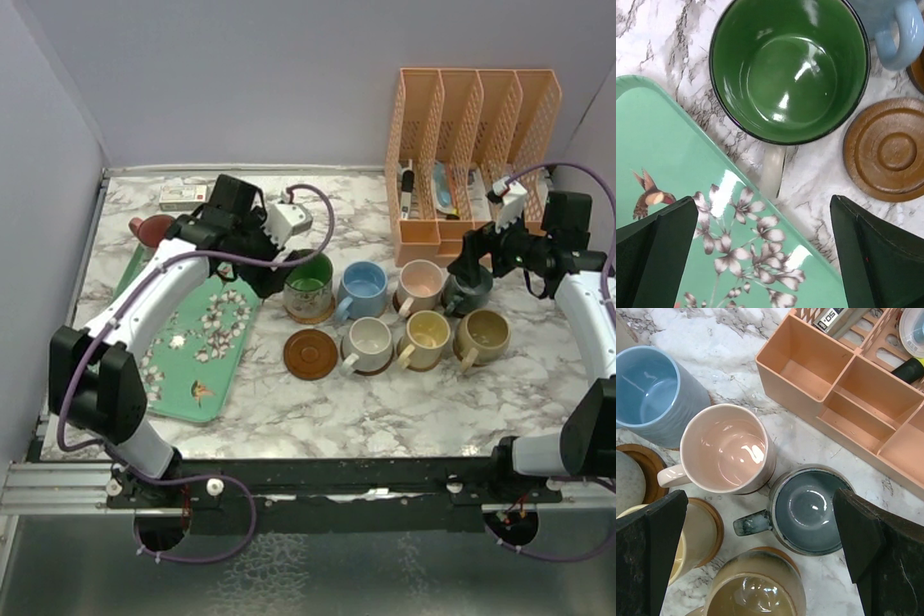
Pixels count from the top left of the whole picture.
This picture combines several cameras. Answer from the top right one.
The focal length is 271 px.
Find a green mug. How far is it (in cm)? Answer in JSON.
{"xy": [789, 69], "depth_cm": 25.7}
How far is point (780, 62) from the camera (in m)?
0.255
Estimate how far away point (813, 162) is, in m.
0.295
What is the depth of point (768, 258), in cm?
31.6
